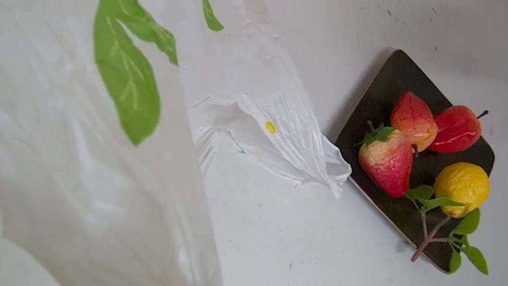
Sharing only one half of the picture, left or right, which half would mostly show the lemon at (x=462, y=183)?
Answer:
Right.
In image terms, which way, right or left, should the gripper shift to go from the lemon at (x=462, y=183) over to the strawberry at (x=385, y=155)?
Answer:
Left.
